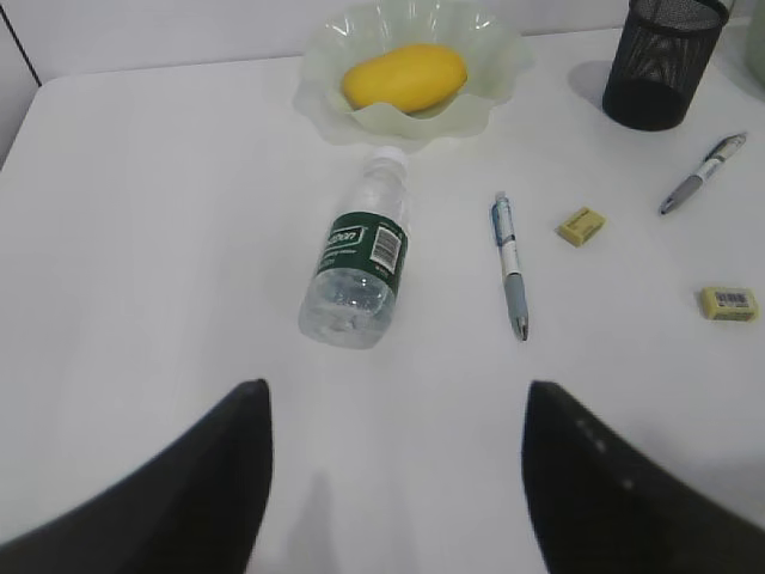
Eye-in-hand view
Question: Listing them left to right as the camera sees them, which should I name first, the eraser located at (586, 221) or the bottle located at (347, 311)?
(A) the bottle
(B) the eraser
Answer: (A)

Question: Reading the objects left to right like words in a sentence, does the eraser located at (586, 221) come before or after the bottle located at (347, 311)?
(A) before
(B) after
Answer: (B)

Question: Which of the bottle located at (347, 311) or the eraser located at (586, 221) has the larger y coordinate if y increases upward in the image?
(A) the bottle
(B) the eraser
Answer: (B)

